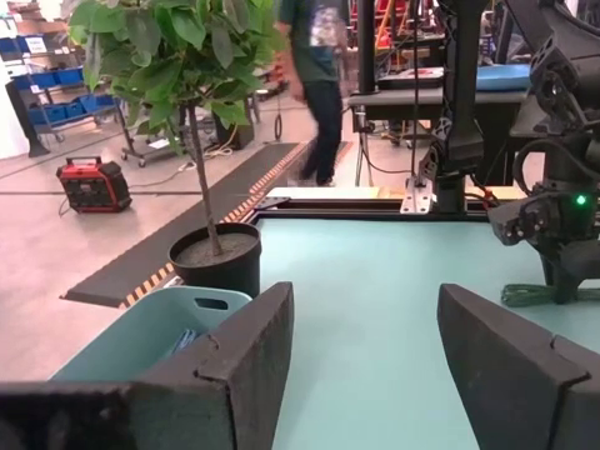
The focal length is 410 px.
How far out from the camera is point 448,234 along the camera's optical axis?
663 millimetres

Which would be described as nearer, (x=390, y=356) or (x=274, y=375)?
(x=274, y=375)

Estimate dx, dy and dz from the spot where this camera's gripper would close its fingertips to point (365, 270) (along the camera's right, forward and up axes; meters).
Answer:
(0.081, 0.499, -0.049)

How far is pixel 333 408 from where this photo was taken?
0.40 meters

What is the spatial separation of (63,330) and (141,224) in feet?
3.75

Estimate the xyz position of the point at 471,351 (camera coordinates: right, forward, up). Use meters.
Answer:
(0.036, 0.082, -0.027)

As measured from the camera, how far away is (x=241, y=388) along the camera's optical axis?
6.4 centimetres

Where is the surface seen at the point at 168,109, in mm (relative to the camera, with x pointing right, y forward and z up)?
(-127, 404, 112)

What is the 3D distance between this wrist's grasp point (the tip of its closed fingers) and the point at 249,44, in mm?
365

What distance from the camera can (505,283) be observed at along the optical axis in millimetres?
527

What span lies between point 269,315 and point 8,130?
18.484 ft

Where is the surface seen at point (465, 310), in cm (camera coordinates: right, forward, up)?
(3.6, 8.5, -1.9)

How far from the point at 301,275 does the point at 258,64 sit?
315 mm

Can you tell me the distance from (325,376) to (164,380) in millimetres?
404

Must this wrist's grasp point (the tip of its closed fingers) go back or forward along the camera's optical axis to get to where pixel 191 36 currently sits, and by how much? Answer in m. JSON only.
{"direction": "forward", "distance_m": 0.248}

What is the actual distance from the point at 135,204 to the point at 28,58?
2489 millimetres

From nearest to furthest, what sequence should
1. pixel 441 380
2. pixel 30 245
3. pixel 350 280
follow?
1. pixel 441 380
2. pixel 350 280
3. pixel 30 245

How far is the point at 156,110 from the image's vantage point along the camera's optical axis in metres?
0.40

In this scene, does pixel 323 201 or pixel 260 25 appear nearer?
pixel 260 25

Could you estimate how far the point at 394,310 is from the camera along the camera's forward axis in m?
0.51

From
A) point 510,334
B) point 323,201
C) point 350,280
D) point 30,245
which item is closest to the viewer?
point 510,334

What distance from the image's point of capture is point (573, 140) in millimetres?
382

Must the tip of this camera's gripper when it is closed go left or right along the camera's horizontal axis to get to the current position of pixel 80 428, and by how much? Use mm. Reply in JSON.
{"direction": "left", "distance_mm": 38}

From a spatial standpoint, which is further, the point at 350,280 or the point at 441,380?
the point at 350,280

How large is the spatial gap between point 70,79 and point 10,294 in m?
3.27

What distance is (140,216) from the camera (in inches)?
124.09

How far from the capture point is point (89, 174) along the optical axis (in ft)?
10.67
